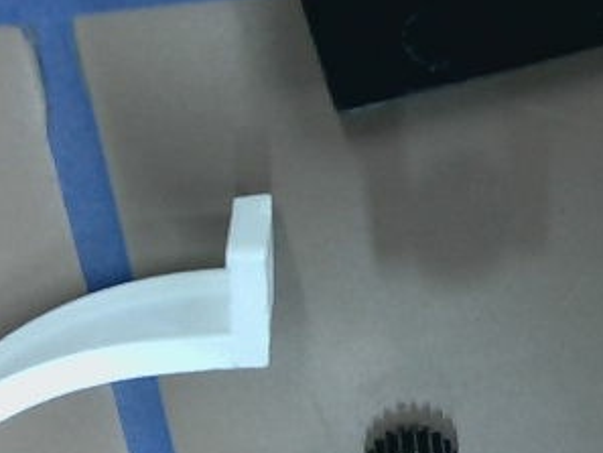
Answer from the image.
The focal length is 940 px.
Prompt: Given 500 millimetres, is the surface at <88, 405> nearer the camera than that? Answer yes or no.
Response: Yes

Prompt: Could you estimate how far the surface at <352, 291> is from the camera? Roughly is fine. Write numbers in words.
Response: One hundred ninety-nine millimetres

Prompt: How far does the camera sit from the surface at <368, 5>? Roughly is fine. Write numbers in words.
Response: One hundred sixty-seven millimetres

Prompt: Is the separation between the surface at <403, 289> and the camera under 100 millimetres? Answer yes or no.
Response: No

